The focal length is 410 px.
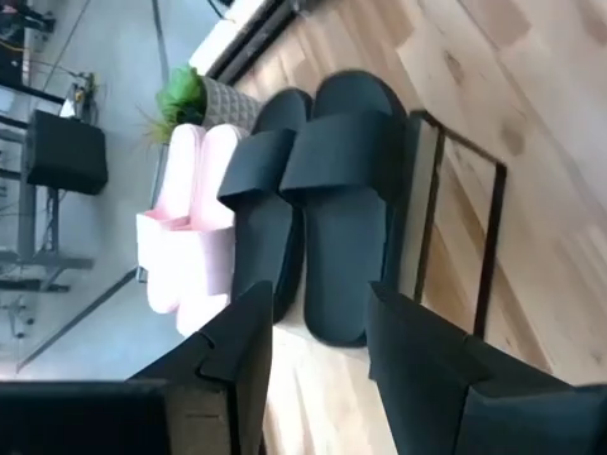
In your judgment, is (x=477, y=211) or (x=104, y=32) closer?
(x=477, y=211)

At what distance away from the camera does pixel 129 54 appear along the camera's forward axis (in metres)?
3.562

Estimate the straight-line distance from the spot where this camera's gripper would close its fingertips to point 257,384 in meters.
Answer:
0.037

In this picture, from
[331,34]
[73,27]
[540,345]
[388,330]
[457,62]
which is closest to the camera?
[388,330]

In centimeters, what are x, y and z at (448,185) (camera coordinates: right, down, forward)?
(16.4, -4.8, 47.0)

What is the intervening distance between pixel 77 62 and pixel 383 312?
5458 millimetres

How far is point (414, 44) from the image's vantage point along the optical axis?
529 mm

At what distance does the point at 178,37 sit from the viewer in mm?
3009

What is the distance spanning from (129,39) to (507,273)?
4.055 m

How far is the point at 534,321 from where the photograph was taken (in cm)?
39.0

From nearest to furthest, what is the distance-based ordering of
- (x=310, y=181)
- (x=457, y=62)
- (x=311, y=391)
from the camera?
1. (x=310, y=181)
2. (x=457, y=62)
3. (x=311, y=391)

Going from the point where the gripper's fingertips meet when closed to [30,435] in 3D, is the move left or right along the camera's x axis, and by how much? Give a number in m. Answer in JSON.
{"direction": "left", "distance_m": 0.030}

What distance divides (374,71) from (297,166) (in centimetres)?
30.8

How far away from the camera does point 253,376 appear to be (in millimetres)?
74

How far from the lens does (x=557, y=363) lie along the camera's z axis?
0.373 m

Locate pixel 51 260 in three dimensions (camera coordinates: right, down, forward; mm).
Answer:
(-2129, 283, 3354)

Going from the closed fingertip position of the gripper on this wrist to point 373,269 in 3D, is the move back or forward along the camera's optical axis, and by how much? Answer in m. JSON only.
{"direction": "forward", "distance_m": 0.204}

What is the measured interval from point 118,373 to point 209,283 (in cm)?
283.7

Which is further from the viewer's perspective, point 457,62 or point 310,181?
point 457,62

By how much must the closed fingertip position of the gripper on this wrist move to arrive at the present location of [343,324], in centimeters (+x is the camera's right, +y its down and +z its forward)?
(2.5, 5.6, 21.2)

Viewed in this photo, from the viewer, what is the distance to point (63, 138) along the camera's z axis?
333.7 cm

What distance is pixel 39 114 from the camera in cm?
329.4

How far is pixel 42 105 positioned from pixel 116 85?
1.196 metres

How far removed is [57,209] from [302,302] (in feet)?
12.698

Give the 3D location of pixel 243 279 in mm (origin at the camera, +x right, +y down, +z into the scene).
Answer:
(-61, 54, 415)

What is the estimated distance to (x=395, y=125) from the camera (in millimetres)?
300

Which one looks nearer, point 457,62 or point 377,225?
point 377,225
